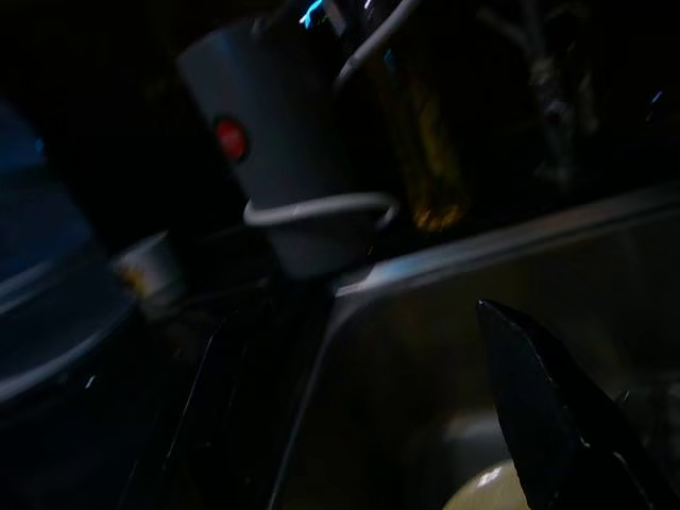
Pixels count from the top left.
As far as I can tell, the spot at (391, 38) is three hundred sixty-three millimetres from the camera.
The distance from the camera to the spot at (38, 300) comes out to four hundred sixty-seven millimetres.
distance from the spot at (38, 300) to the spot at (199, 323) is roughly one hundred eighty-one millimetres
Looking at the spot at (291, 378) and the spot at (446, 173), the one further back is the spot at (446, 173).
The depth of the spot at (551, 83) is three hundred seventy-seven millimetres.
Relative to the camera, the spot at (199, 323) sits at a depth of four hundred forty-nine millimetres.
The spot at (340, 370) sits three hundred sixty-nine millimetres from the camera.
